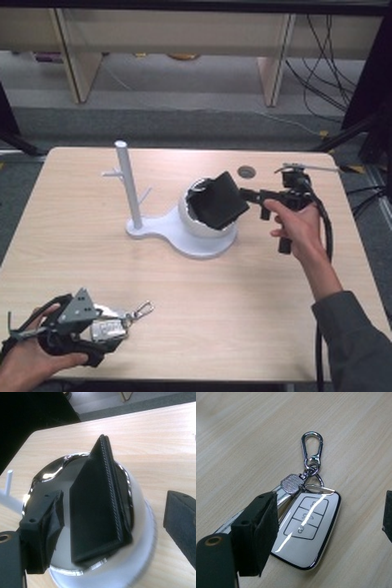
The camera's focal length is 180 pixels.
Determine whether the silver carabiner at pixel 312,444 or the white car key fob at pixel 308,527 is closer to the camera.

The white car key fob, by the look of it.

camera to pixel 224,519 longer than camera to pixel 248,414? (yes/no)

no

Need depth of pixel 204,415 from the camera. I need it in cm. Roughly is fine.

Approximately 21 centimeters.

